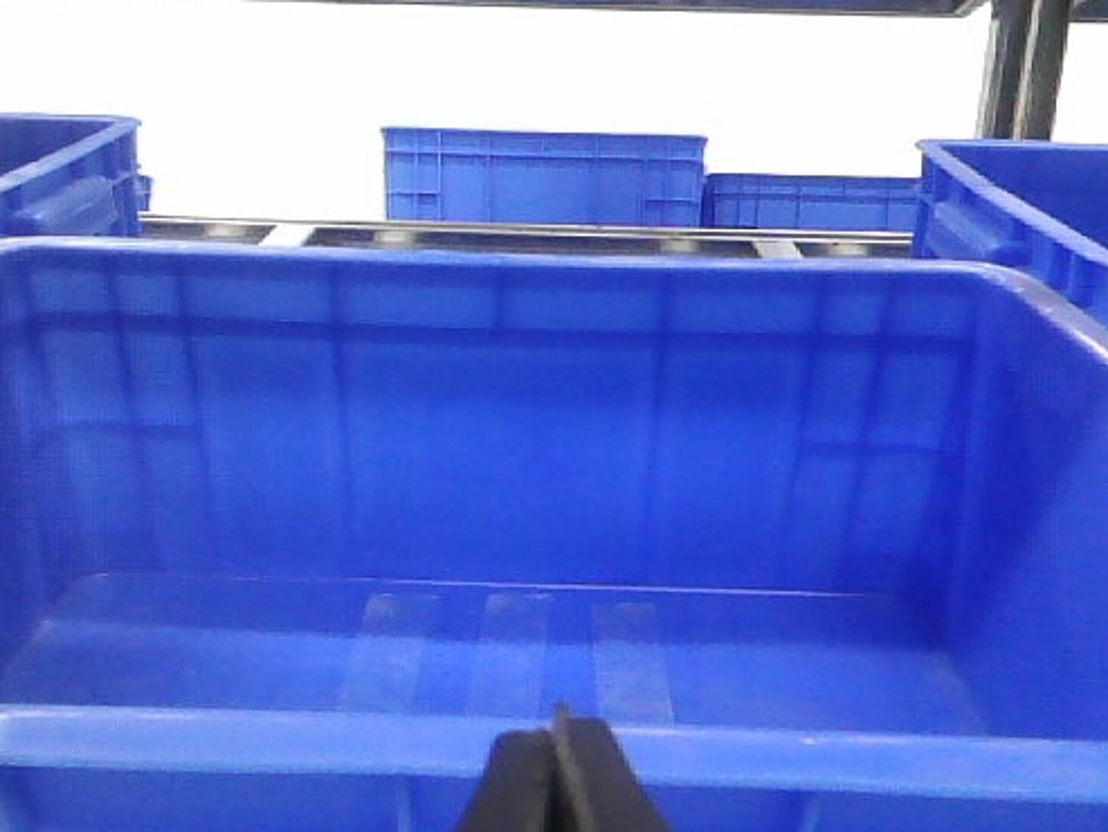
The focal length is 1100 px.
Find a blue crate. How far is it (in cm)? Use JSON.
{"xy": [446, 174], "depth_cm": 133.4}
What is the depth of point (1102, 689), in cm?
35.6
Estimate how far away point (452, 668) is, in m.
0.47
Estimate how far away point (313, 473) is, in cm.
50.3
